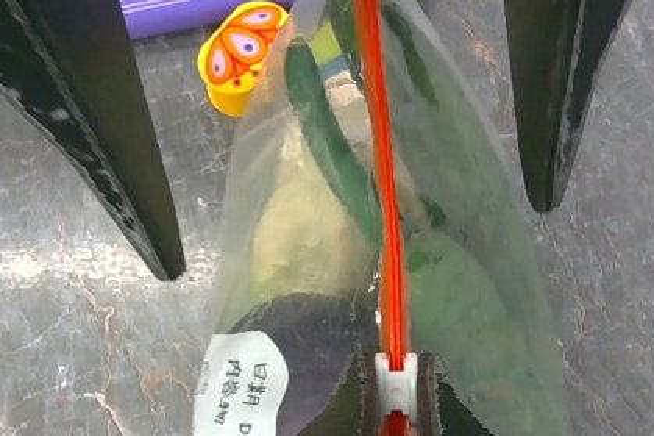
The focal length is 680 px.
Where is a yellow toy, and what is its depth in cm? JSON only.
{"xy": [244, 57], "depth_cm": 37.9}
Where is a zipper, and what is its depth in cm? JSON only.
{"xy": [383, 146], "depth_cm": 14.8}
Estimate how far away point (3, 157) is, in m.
0.39
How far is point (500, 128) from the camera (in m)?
0.42
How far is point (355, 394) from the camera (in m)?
0.12
